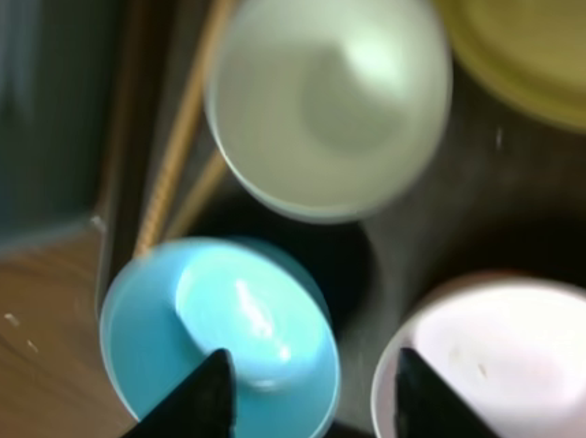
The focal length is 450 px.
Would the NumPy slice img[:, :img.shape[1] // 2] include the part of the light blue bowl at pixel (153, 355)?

yes

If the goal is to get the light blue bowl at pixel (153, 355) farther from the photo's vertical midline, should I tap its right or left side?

right

